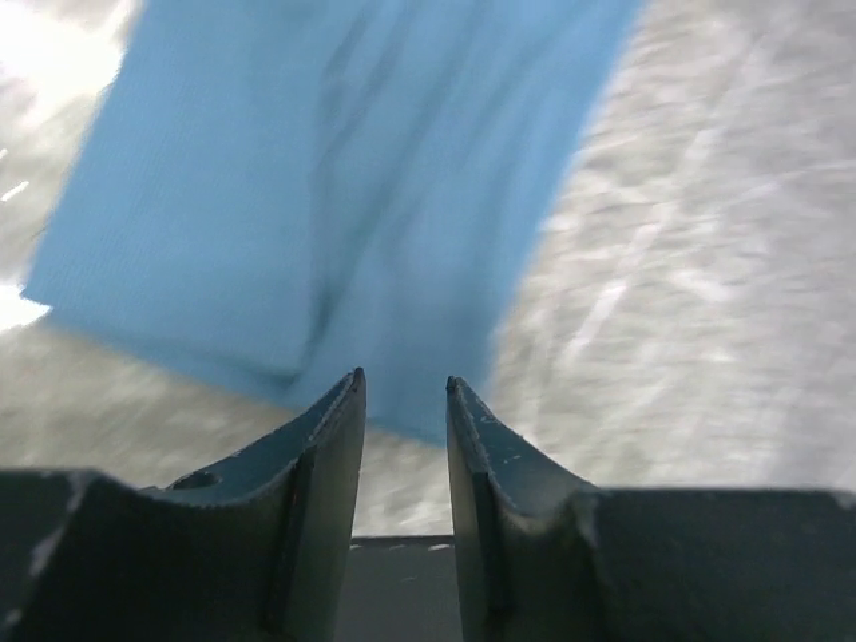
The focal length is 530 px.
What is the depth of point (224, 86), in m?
0.193
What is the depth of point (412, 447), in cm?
26.5
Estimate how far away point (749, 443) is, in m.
0.400
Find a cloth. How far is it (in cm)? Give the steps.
Pixel: (313, 186)
Edges: (122, 69), (535, 238)
Size in pixels = sqrt((535 - 122)**2 + (238 - 69)**2) = 446 px
Actual size ~ 19.0 cm
Depth = focal length * actual size / size in pixels = 530 * 19.0 / 446 = 22.6 cm
